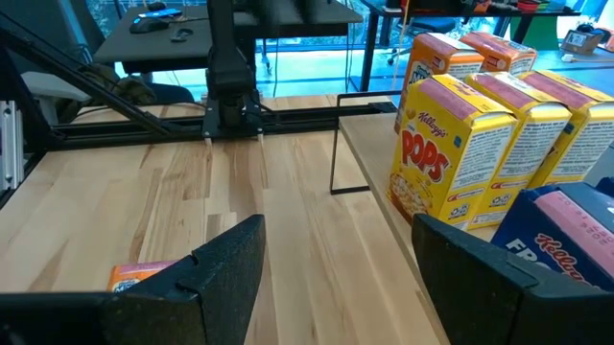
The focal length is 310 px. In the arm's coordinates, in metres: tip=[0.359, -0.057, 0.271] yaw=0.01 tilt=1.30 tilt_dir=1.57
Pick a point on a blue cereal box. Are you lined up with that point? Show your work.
Blue cereal box: pixel (554, 230)
Where the gripper would land if it went straight down: below the picture
Gap right in the picture ≈ 0.095 m
Gap up in the picture ≈ 0.017 m
Picture right, in the arm's axes = (cos(yaw), sin(yaw)) = (cos(0.01), sin(0.01)) = (1.000, 0.010)
Picture up, in the arm's axes = (-sin(yaw), cos(yaw)) = (-0.010, 1.000)
Move = gap right × picture right + gap up × picture up = 0.095 × (1.000, 0.010) + 0.017 × (-0.010, 1.000) = (0.095, 0.018) m
New position = tip + move = (0.359, -0.057) + (0.095, 0.018) = (0.454, -0.039) m
Distance to move = √(0.095² + 0.018²) = 0.097 m
Lined up (within 0.02 m)? 0.097 ≥ 0.02, so no
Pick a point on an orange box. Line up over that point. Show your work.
Orange box: pixel (442, 56)
Where the gripper would land if it went straight down: below the picture
Gap right in the picture ≈ 0.118 m
Gap up in the picture ≈ 0.243 m
Picture right, in the arm's axes = (cos(yaw), sin(yaw)) = (cos(0.01), sin(0.01)) = (1.000, 0.010)
Picture up, in the arm's axes = (-sin(yaw), cos(yaw)) = (-0.010, 1.000)
Move = gap right × picture right + gap up × picture up = 0.118 × (1.000, 0.010) + 0.243 × (-0.010, 1.000) = (0.116, 0.244) m
New position = tip + move = (0.359, -0.057) + (0.116, 0.244) = (0.475, 0.187) m
Distance to move = √(0.116² + 0.244²) = 0.270 m
Lined up before the move (within 0.02 m)? 0.270 ≥ 0.02, so no
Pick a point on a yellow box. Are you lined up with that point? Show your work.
Yellow box: pixel (582, 142)
Where the gripper would land if it went straight down: below the picture
Gap right in the picture ≈ 0.191 m
Gap up in the picture ≈ 0.122 m
Picture right, in the arm's axes = (cos(yaw), sin(yaw)) = (cos(0.01), sin(0.01)) = (1.000, 0.010)
Picture up, in the arm's axes = (-sin(yaw), cos(yaw)) = (-0.010, 1.000)
Move = gap right × picture right + gap up × picture up = 0.191 × (1.000, 0.010) + 0.122 × (-0.010, 1.000) = (0.190, 0.124) m
New position = tip + move = (0.359, -0.057) + (0.190, 0.124) = (0.549, 0.067) m
Distance to move = √(0.190² + 0.124²) = 0.227 m
Lined up (within 0.02 m)? 0.227 ≥ 0.02, so no
